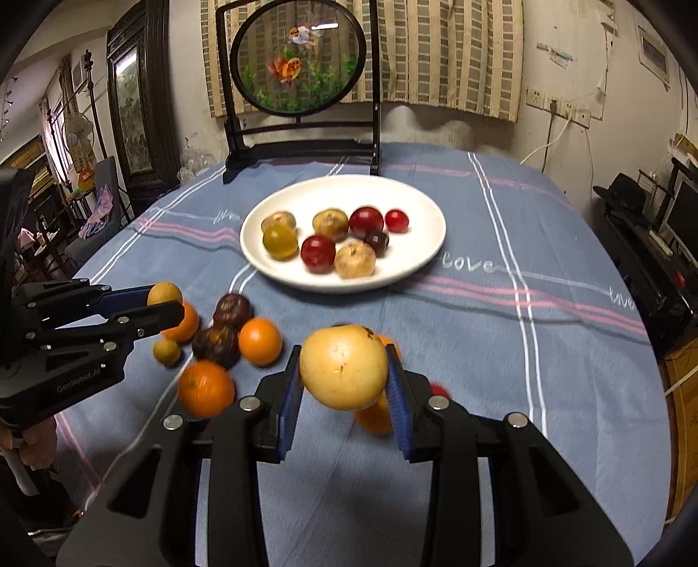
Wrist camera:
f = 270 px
Input: If the image is read out row by row starting from the top, is the black-framed round goldfish screen reached before the pale yellow pear?
Output: yes
Input: From the camera, which is not to the right of the other, the small brown fruit at (165,351) or the black-framed round goldfish screen?
Output: the small brown fruit
Input: Scanning the picture right to left like Arabic text, which would you reach first, the small brown fruit at (165,351) or the black-framed round goldfish screen?
Output: the black-framed round goldfish screen
